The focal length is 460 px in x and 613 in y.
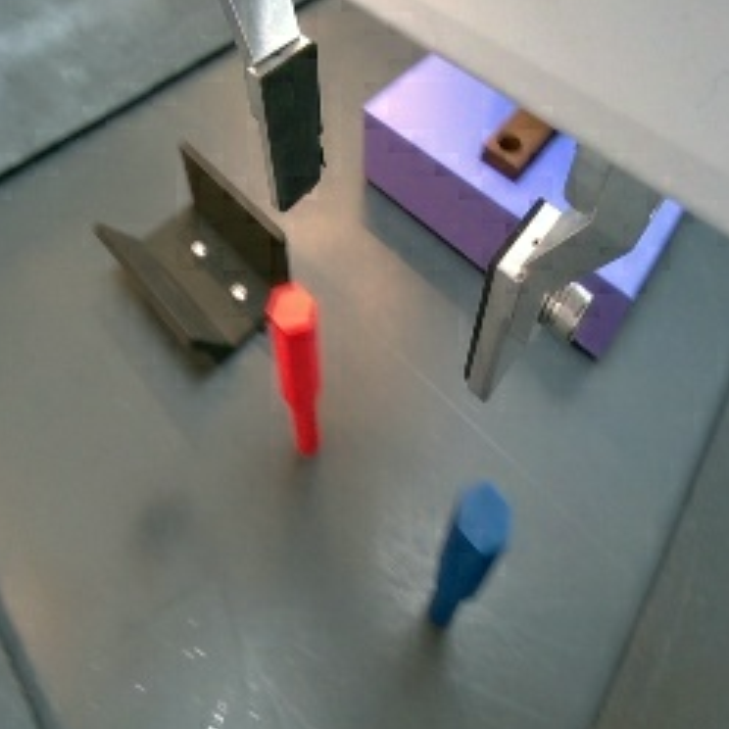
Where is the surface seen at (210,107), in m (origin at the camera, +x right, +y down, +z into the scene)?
(-0.160, -0.200, 0.470)

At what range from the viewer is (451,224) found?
0.37 metres

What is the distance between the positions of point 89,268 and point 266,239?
0.16m

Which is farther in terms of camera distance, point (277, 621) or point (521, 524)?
point (521, 524)

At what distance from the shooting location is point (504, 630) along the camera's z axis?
9.93 inches

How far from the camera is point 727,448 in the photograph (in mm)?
287

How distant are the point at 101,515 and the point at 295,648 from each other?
0.13 metres

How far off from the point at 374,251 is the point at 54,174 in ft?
1.00

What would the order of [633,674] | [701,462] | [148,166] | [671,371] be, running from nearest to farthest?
[633,674], [701,462], [671,371], [148,166]

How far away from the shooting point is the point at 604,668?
0.803 ft

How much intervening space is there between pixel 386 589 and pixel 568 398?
0.537 ft

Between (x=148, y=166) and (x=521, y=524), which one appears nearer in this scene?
(x=521, y=524)

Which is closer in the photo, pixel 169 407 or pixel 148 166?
pixel 169 407

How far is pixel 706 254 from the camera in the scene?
1.280 ft

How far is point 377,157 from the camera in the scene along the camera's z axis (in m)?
0.40

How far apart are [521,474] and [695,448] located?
0.395 ft

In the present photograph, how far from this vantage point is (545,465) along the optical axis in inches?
11.72

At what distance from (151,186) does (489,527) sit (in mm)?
379

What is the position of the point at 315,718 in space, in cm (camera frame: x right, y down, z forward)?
(-2.5, 13.5, 23.0)

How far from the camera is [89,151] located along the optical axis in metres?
0.43

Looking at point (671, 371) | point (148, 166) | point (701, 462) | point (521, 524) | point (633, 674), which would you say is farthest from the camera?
point (148, 166)

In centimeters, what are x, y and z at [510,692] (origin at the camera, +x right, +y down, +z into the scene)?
(7.6, 12.8, 23.9)

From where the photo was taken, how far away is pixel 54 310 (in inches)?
13.54
